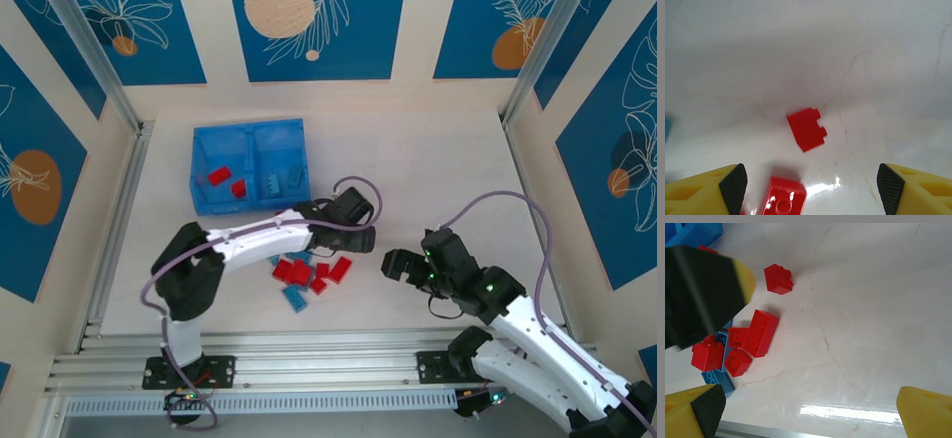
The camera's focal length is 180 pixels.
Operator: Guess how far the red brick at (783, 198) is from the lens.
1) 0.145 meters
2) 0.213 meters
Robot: 1)
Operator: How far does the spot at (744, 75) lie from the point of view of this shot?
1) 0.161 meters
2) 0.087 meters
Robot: 1)
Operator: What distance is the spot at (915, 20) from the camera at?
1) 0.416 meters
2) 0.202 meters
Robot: 2)
